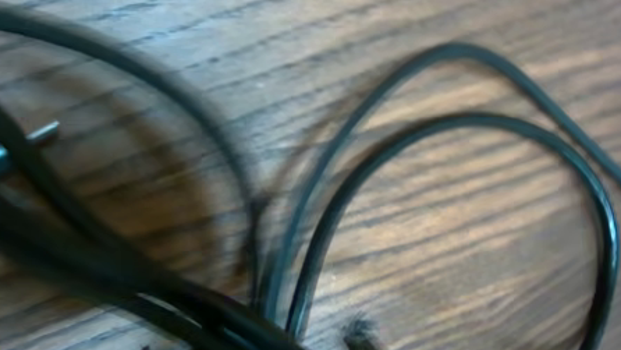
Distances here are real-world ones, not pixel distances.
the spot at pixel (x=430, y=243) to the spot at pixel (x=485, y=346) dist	1.8 inches
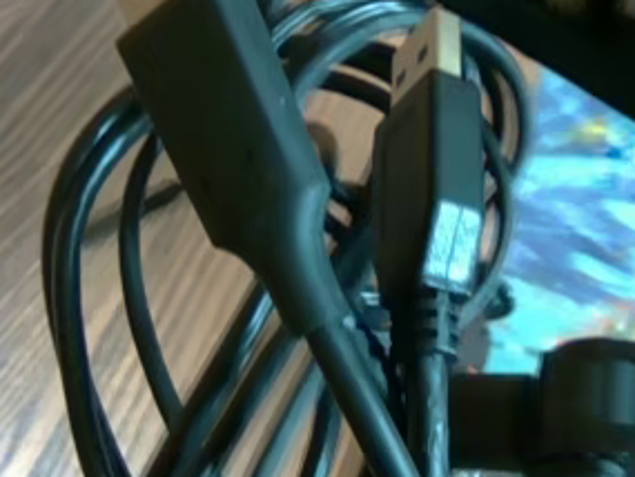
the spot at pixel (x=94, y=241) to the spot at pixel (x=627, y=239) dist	34.7 inches
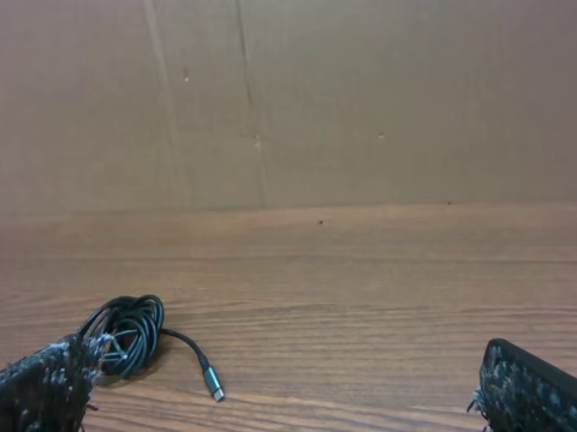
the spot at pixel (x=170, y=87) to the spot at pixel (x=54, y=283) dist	13.0 inches
